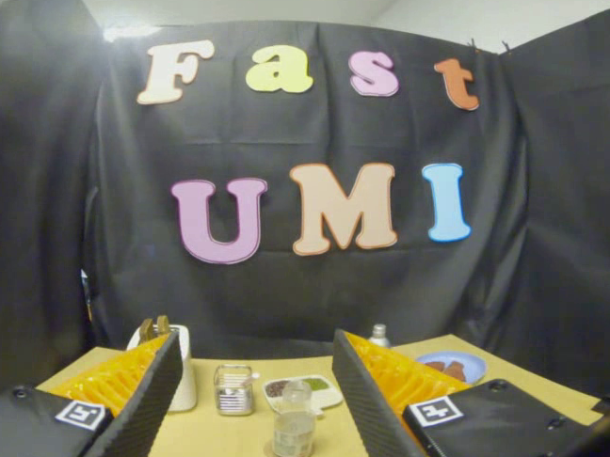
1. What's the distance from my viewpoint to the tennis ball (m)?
Not in the image.
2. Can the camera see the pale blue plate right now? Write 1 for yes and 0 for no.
1
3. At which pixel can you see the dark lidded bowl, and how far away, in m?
Not in the image.
